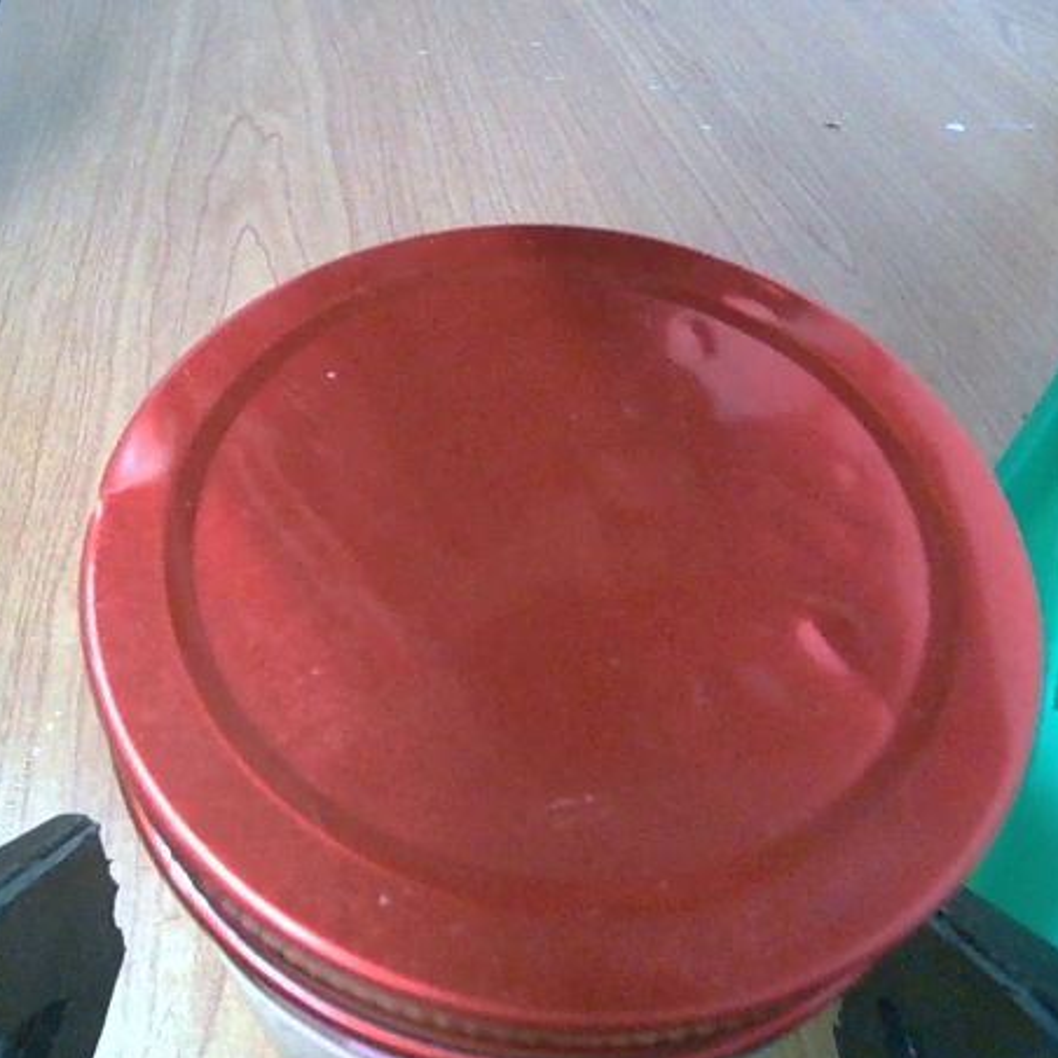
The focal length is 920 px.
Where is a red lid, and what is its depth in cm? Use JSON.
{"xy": [567, 633], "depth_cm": 6.1}
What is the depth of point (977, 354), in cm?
28.2
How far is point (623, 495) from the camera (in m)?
0.068
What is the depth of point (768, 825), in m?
0.053
